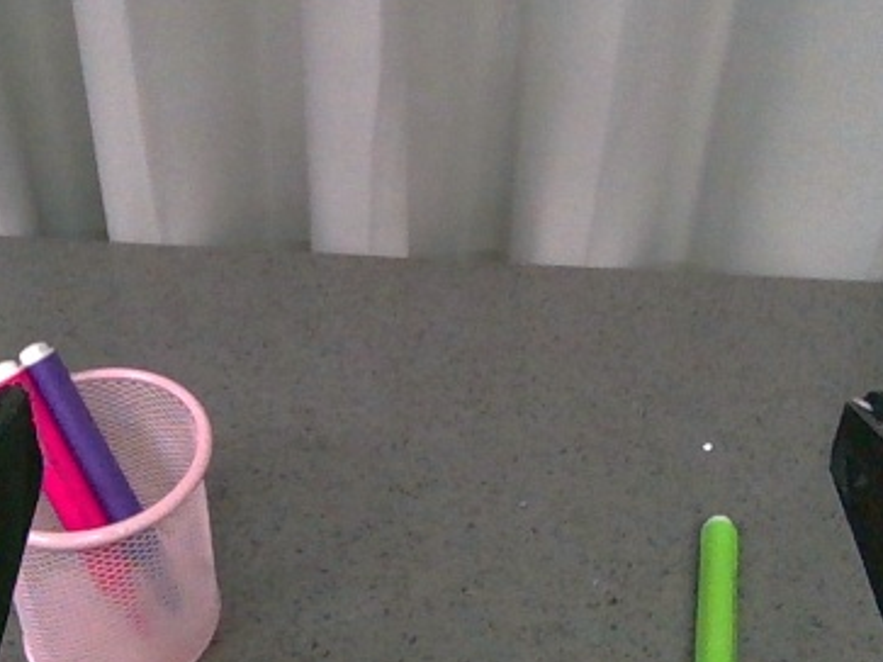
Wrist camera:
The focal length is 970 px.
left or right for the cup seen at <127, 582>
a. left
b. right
a
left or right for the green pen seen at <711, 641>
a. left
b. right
b
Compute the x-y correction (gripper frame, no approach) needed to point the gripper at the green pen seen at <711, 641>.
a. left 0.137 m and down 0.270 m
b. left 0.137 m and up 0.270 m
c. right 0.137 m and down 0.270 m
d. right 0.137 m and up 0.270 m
c
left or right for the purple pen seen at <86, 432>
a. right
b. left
b
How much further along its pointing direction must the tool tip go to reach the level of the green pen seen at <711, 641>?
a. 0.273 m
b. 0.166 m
b
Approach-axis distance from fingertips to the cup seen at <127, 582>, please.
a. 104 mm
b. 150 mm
b
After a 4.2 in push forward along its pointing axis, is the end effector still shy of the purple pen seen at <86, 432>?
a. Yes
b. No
a
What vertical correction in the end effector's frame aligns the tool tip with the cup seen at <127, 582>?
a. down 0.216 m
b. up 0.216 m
a
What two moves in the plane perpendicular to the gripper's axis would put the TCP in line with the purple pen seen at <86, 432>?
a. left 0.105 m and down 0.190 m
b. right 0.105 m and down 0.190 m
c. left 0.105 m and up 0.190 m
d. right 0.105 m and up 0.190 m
a
